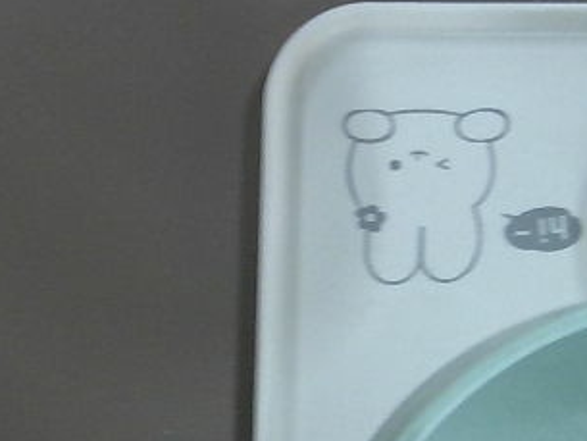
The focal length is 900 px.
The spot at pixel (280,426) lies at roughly 12.7 inches from the camera.
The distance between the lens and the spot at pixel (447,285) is 12.9 inches.
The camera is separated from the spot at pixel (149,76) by 12.3 inches.
